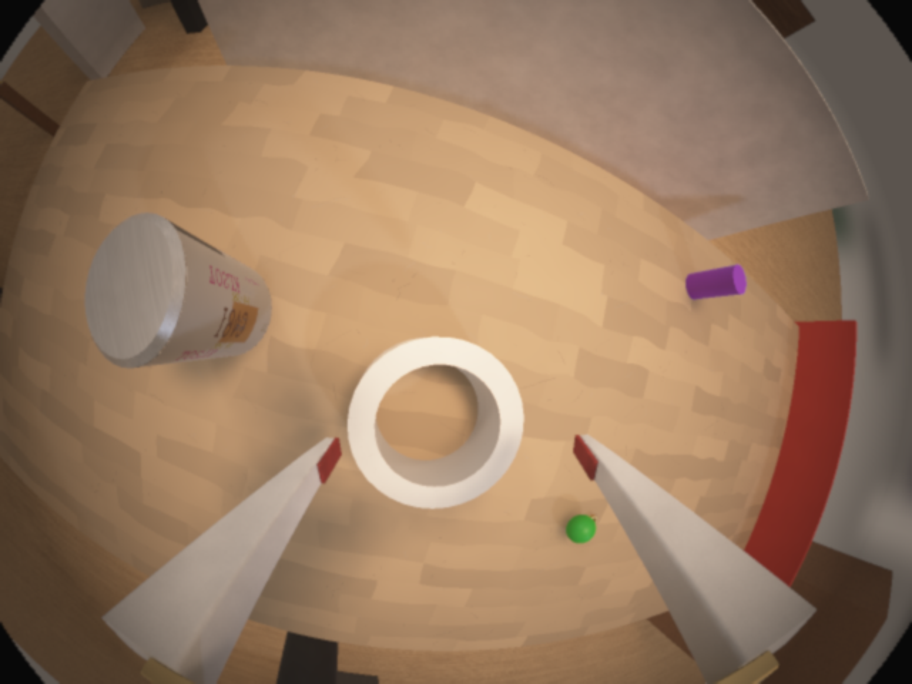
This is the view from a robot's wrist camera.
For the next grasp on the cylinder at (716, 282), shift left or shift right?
right
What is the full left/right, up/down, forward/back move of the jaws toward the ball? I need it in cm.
right 10.7; down 13.1; forward 7.2
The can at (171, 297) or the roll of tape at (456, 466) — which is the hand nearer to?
roll of tape
